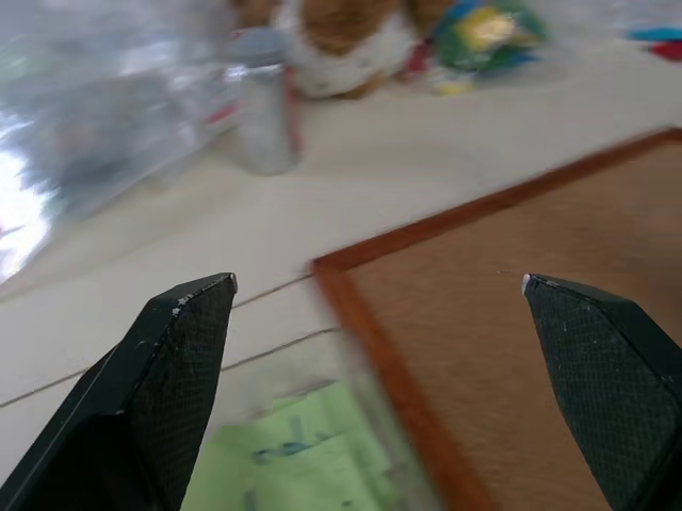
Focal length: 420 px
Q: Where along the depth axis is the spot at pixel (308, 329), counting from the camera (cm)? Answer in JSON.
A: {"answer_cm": 27.6}
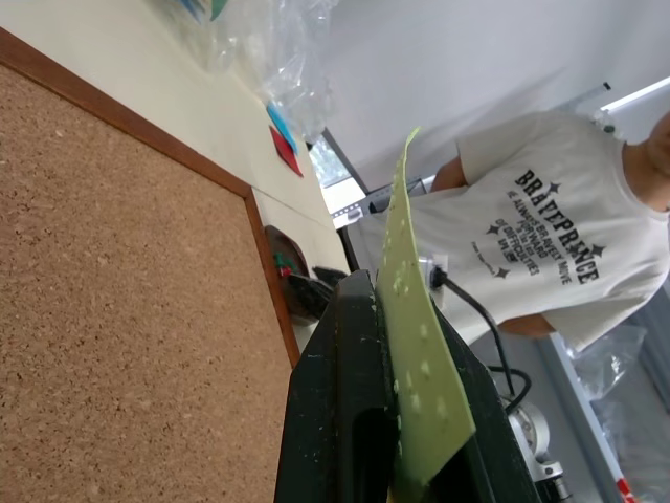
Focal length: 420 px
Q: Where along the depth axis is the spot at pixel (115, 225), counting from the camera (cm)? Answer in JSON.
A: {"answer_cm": 19.2}
